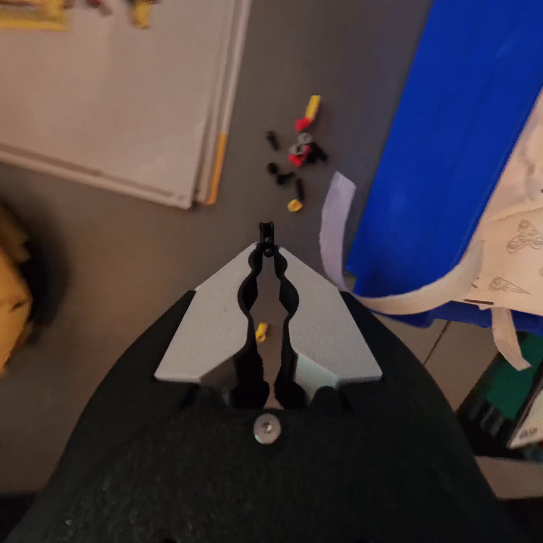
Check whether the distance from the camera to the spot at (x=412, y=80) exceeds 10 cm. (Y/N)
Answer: Y
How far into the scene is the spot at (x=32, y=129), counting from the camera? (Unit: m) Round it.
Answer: 0.13 m
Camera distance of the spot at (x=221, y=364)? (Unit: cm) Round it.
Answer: 7 cm
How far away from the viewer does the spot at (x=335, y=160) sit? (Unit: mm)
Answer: 180 mm
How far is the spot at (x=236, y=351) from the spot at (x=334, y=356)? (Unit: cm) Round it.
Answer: 3 cm
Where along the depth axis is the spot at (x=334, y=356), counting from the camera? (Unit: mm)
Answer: 69 mm
